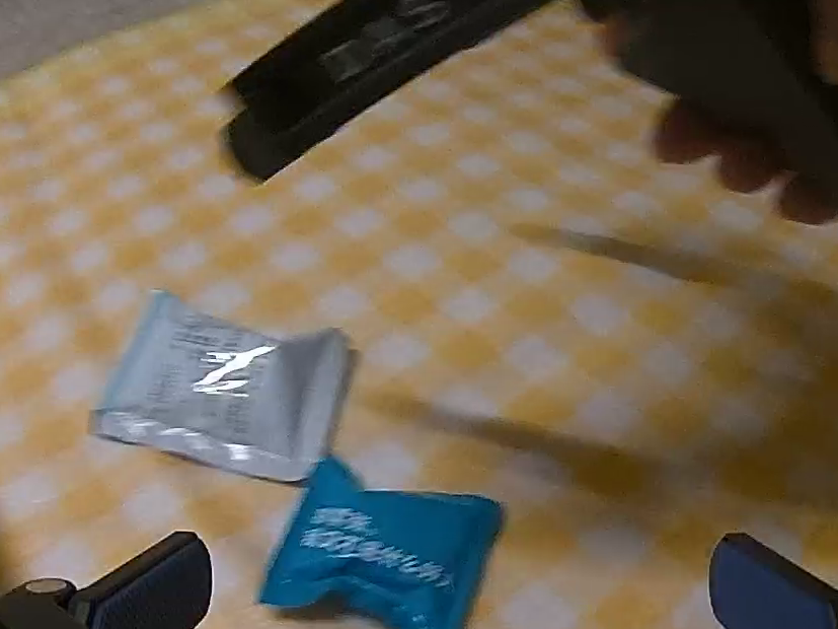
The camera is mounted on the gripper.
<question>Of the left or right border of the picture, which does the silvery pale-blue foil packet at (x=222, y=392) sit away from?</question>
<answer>right</answer>
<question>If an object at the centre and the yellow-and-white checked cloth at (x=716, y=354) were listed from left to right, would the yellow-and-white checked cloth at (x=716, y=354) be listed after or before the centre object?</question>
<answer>after</answer>
